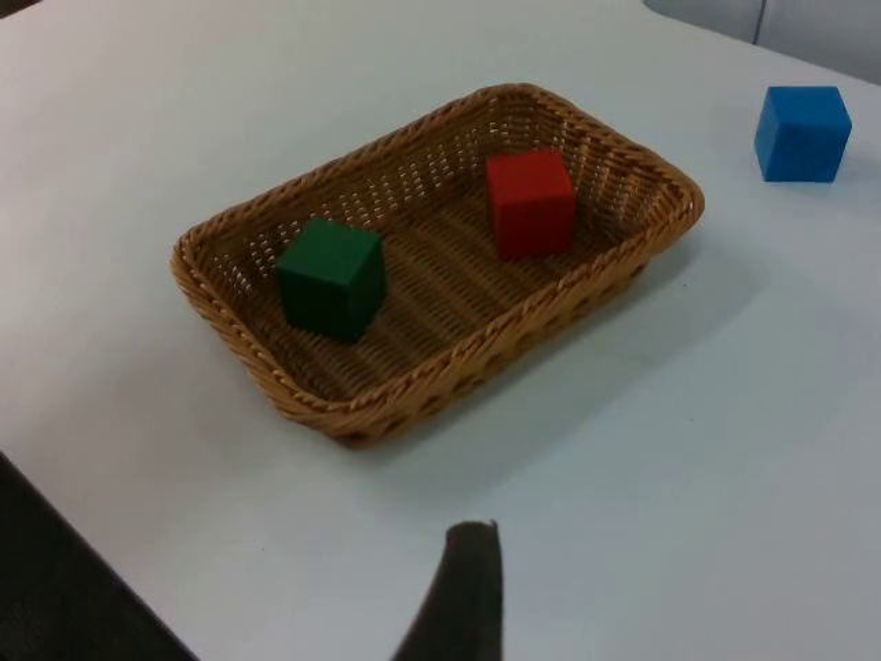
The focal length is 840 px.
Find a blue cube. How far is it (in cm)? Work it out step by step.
Pixel: (803, 134)
Edges: (803, 87), (803, 181)
Span in pixels = 181 - 87 = 94 px
Actual span ~ 6.6 cm
Distance from the camera = focal length * actual span / span in pixels = 840 * 6.6 / 94 = 59.0 cm
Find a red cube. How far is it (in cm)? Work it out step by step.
Pixel: (530, 192)
Edges: (525, 153), (539, 254)
Span in pixels = sqrt((539 - 525)**2 + (254 - 153)**2) = 102 px
Actual span ~ 6.7 cm
Distance from the camera = focal length * actual span / span in pixels = 840 * 6.7 / 102 = 55.2 cm
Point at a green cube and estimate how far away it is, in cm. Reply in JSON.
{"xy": [332, 269], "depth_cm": 49.0}
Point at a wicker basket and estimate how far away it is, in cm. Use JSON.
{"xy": [463, 313], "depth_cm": 53.3}
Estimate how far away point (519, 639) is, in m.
0.397
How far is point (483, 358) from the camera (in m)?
0.445
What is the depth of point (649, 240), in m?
0.491
